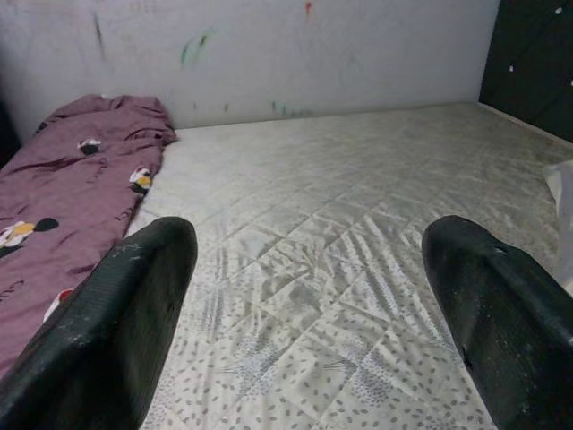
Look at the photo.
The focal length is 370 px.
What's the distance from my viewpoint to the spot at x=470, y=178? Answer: 35.9 inches or so.
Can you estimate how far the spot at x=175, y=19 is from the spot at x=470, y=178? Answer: Approximately 40.9 inches.
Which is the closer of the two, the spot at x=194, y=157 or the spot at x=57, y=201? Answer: I'd say the spot at x=57, y=201.
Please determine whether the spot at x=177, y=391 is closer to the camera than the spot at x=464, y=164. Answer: yes
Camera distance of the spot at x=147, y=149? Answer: The spot at x=147, y=149 sits about 43.2 inches away.
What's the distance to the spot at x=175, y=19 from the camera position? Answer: 46.5 inches.
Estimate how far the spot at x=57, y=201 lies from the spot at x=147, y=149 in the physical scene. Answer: Roughly 12.2 inches.
